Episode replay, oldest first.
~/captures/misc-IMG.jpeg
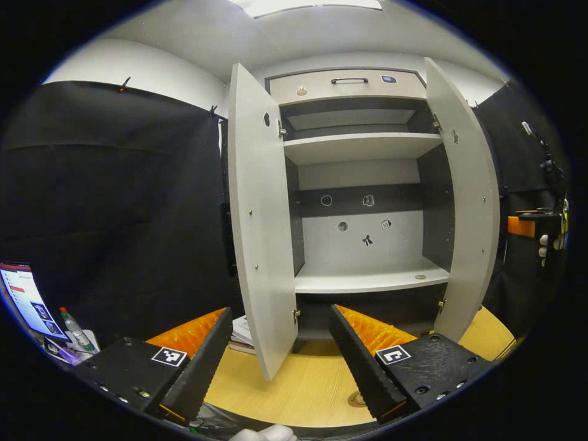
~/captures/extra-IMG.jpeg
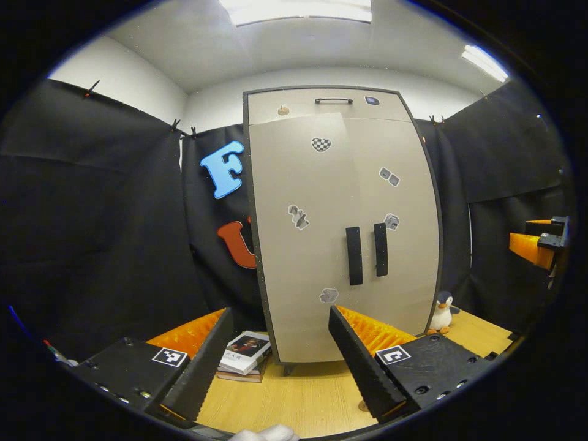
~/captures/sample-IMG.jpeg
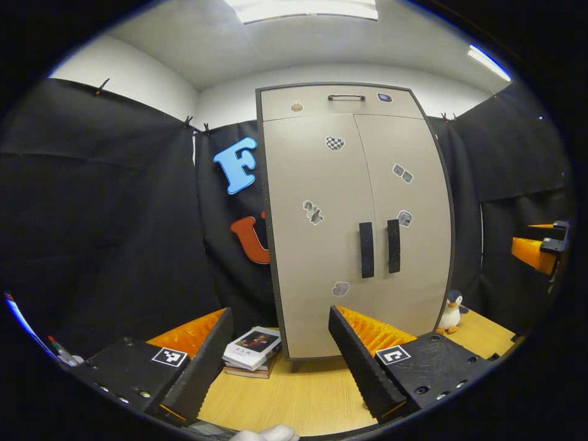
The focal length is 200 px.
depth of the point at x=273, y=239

About 0.471 meters.

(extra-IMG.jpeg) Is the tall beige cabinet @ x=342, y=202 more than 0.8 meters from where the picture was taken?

No.

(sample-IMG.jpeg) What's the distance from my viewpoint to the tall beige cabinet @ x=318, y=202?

About 0.458 meters.

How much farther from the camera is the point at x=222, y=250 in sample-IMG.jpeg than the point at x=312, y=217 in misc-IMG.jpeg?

0.363 meters.

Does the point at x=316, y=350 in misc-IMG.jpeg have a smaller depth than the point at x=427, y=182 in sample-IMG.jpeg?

No.

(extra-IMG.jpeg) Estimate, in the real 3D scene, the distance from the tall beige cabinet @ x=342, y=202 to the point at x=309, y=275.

About 0.211 meters.

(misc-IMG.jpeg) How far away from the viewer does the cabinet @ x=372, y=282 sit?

About 0.479 meters.

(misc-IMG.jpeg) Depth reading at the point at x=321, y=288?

About 0.479 meters.

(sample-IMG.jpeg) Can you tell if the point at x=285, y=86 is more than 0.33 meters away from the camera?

Yes.

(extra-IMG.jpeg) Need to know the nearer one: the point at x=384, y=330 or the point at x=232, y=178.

The point at x=384, y=330.

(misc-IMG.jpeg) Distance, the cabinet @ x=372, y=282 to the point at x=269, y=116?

About 0.535 meters.

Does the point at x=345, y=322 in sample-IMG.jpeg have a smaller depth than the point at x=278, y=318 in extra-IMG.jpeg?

Yes.

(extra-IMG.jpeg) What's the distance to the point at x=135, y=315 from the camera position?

About 0.535 meters.

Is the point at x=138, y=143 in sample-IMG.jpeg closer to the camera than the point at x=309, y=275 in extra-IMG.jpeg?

No.

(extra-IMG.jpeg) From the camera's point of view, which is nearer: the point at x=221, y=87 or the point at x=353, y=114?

The point at x=353, y=114.

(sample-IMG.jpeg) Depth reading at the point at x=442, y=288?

About 0.420 meters.

